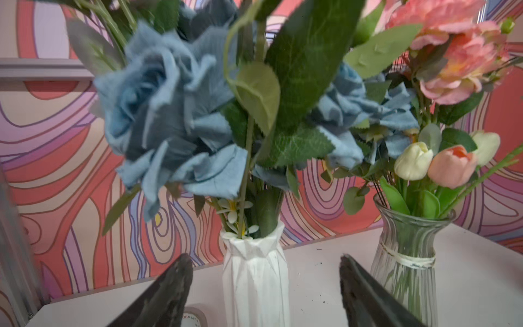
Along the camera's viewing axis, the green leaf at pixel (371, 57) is 149 mm out.
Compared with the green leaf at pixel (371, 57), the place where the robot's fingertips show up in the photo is lower.
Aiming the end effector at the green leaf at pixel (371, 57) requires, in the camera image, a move up.
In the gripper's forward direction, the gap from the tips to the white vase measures 48 mm.
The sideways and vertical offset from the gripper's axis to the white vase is 7 mm to the left and 86 mm down.
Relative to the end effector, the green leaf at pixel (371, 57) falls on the right.
